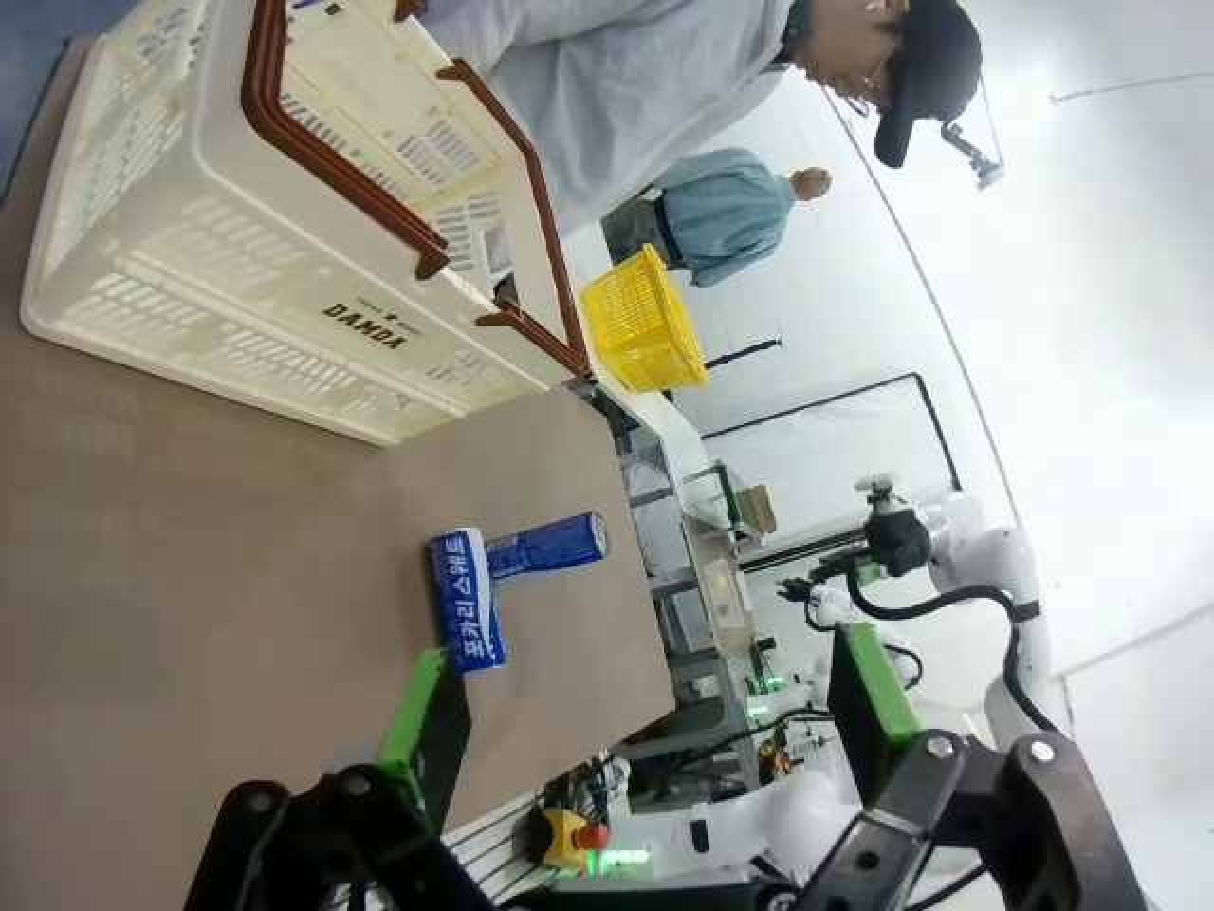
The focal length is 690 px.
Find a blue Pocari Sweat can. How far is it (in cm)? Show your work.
Position in the image: (458, 551)
Edges: (452, 532), (482, 668)
Span in pixels = √((482 - 452)² + (668 - 532)²) = 139 px
True span ≈ 12.6 cm
Distance from the camera = focal length · true span / span in pixels = 690 · 12.6 / 139 = 62.5 cm
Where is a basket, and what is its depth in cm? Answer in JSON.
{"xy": [642, 333], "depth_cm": 155.8}
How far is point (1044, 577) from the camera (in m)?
3.58
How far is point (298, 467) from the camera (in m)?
0.49
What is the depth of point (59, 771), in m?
0.23
